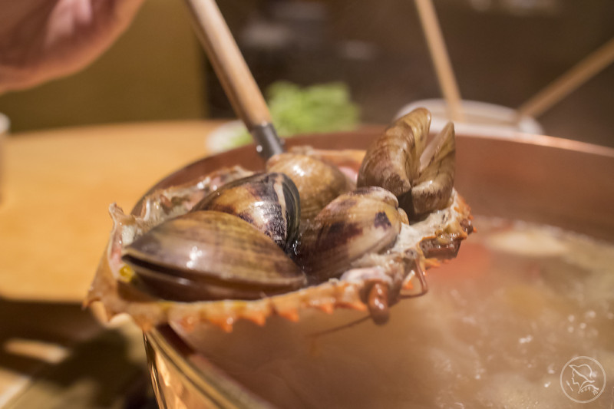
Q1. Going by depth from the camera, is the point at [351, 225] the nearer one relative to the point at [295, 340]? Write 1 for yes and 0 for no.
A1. 1

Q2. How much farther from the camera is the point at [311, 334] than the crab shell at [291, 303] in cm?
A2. Close to 7.5 centimetres.

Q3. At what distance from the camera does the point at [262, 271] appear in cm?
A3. Its depth is about 20.0 centimetres.

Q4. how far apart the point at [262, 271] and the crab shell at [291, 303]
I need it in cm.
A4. I'd say 1.4 centimetres.

